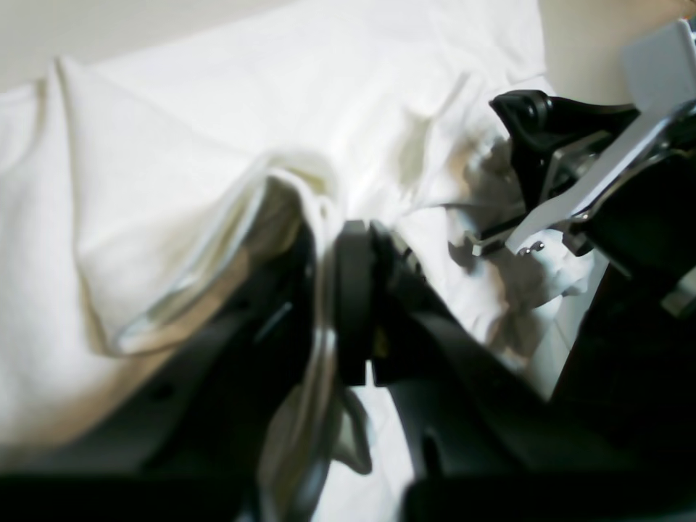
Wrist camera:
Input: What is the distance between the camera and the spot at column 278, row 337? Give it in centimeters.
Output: Around 8.3 centimeters.
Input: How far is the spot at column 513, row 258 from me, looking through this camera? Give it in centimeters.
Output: Close to 24.5 centimeters.
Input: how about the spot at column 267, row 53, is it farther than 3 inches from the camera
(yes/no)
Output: Yes.
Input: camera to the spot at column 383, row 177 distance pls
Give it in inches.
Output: 7.5 inches or so.
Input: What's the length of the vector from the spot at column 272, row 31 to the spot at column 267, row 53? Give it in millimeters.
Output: Around 11 millimeters.
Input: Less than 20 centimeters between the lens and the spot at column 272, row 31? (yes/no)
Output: Yes.
